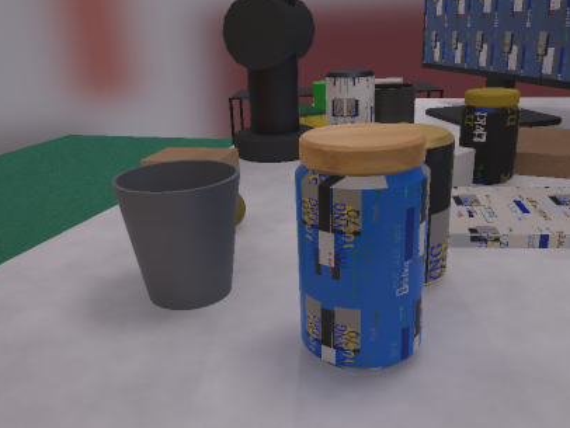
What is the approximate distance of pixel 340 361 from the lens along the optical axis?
29.9 cm

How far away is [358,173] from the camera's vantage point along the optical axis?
0.865 feet

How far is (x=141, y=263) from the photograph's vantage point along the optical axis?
377 millimetres

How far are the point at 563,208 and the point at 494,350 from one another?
9.81 inches

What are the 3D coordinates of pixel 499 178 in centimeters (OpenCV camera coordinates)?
(24.5, -4.0, 62.2)

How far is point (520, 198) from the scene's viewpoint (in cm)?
54.1

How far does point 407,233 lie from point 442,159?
0.363 feet

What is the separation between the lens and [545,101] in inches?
46.78

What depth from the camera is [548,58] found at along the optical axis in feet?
2.779

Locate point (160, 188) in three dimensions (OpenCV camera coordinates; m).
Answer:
(-0.096, -0.019, 0.417)

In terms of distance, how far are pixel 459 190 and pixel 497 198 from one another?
44mm

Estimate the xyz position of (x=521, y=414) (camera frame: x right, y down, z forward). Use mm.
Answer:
(117, 100, 265)

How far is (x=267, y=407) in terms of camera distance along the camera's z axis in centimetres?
27.8

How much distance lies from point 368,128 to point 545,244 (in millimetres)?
239

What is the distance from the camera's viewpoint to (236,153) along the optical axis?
0.688 metres

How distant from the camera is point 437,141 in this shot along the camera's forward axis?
36.2cm
